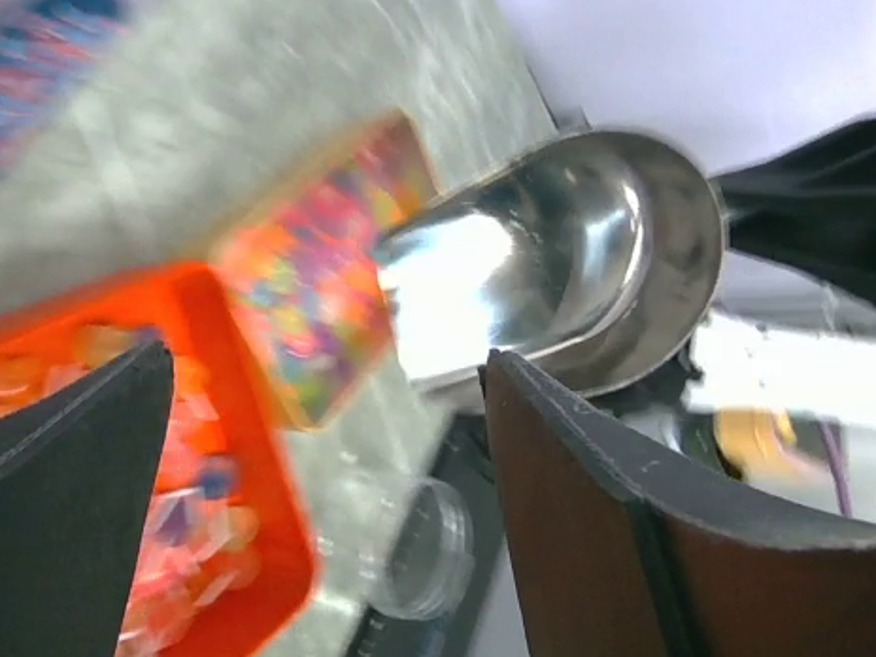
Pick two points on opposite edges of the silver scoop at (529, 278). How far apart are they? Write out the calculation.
True span ≈ 13.8 cm
Opposite edges: (391, 312), (723, 231)
Span in the image = √((723 - 391)² + (312 - 231)²) = 342 px
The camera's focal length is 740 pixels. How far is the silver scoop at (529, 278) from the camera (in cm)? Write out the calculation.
Distance from the camera = focal length · true span / span in the image = 740 · 13.8 / 342 = 29.9 cm
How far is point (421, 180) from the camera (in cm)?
52.9
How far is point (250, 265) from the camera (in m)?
0.41
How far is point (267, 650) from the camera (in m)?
0.42
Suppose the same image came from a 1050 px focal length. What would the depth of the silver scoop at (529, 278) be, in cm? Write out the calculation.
Distance from the camera = focal length · true span / span in the image = 1050 · 13.8 / 342 = 42.4 cm
